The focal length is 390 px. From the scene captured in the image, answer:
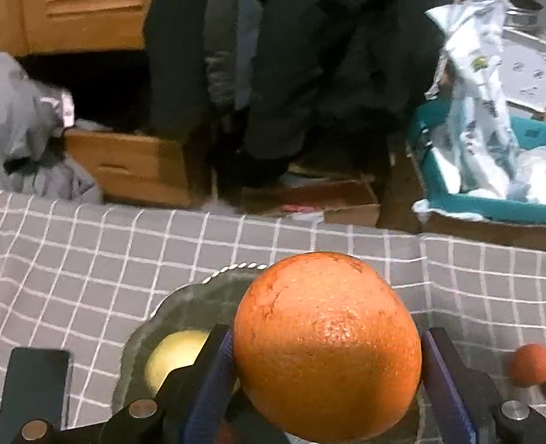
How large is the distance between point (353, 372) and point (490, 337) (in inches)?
13.16

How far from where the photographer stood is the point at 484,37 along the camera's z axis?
0.541 metres

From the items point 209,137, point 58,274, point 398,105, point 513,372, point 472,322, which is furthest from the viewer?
point 209,137

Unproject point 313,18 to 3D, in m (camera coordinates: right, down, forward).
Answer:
(0.046, -0.271, 0.467)

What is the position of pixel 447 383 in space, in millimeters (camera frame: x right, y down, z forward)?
(41, 39, 82)

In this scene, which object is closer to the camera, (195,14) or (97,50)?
(195,14)

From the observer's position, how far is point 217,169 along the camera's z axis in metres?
0.939

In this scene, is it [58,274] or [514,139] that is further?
[514,139]

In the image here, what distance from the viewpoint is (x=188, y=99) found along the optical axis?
2.022ft

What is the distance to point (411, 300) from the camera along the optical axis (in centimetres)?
36.6

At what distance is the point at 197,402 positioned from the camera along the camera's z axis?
8.1cm

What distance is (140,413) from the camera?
7.6 cm

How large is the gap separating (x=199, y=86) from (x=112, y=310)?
1.276ft

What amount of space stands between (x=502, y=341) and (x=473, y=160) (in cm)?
34.5

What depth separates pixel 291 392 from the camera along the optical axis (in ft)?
0.303

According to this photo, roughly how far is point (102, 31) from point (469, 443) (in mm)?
805

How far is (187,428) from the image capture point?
73mm

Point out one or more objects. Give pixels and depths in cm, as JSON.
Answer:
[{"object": "orange", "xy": [327, 346], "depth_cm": 9.2}]
